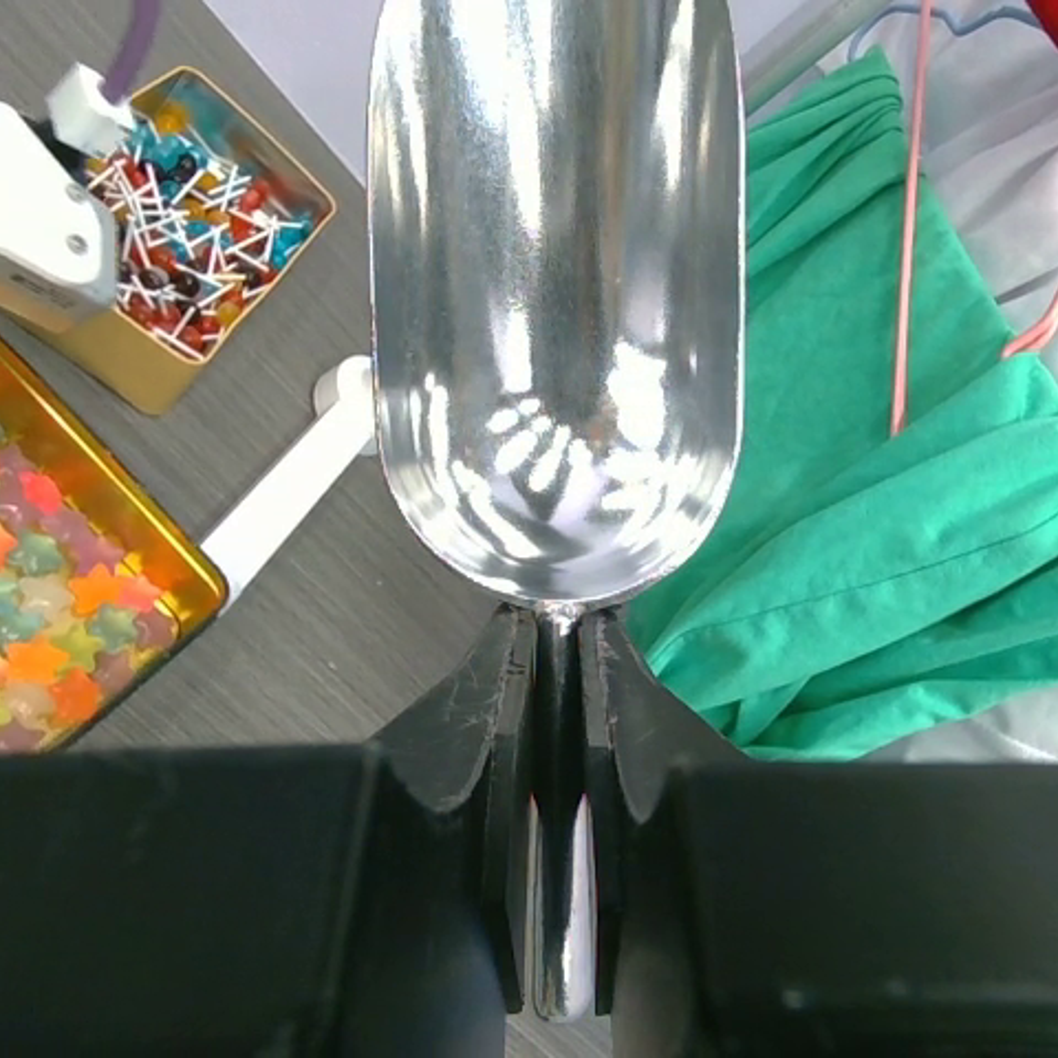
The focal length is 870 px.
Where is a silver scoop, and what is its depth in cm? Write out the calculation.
Location: (556, 142)
Opposite edges: (378, 369), (739, 369)
Apparent span = 739 - 378 = 361 px
True span ≈ 5.9 cm
Distance from the camera = focal length × true span / apparent span = 870 × 5.9 / 361 = 14.2 cm
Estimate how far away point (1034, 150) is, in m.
0.373
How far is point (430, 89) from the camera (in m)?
0.130
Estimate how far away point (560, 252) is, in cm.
13.7
